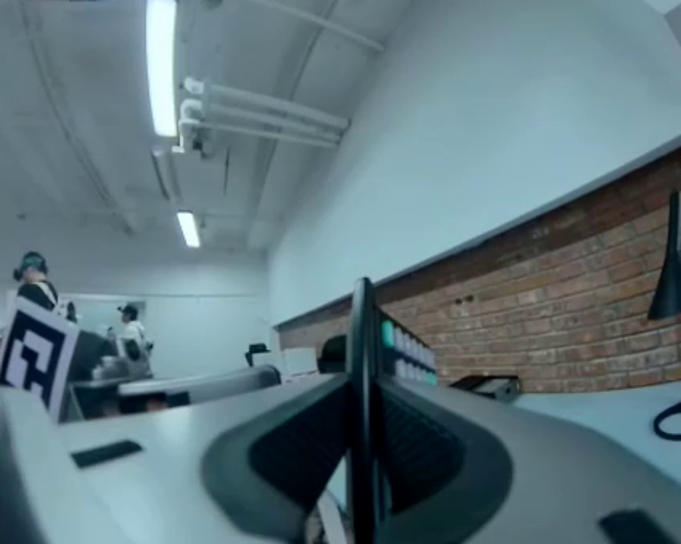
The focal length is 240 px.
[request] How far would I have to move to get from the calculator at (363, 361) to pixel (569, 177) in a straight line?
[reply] 2.8 ft
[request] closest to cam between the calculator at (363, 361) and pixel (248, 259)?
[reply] the calculator at (363, 361)
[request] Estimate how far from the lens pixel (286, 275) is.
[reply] 11.3 ft
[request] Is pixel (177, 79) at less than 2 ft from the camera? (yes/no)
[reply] no
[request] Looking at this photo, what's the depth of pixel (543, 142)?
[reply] 1.8 ft
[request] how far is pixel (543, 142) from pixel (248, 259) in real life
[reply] 15.8 ft
